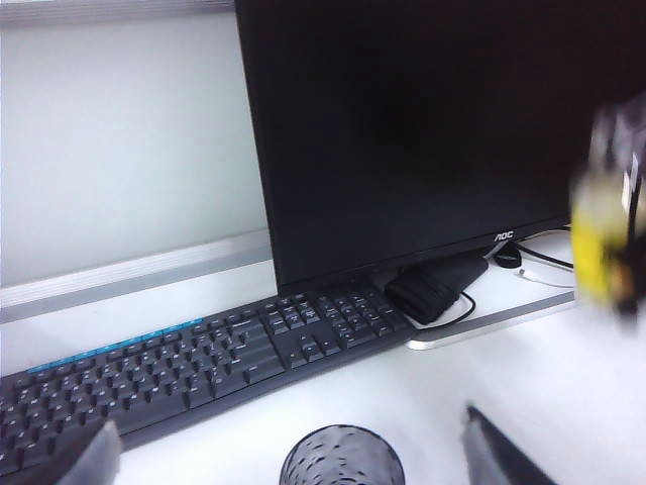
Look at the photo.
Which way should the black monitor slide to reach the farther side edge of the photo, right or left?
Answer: left
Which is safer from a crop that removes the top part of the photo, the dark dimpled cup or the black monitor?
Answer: the dark dimpled cup
